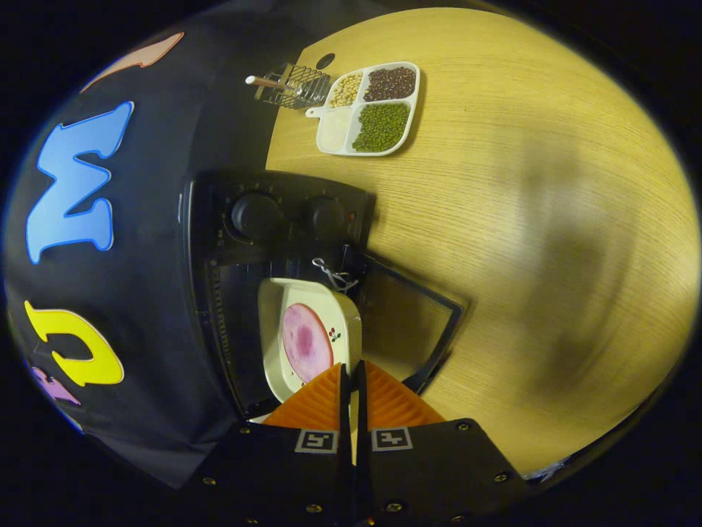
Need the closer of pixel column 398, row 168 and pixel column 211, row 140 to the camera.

pixel column 398, row 168

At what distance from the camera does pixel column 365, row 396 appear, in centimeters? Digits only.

9.7

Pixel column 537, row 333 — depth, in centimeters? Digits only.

14.0

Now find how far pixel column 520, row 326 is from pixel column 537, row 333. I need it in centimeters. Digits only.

1.8

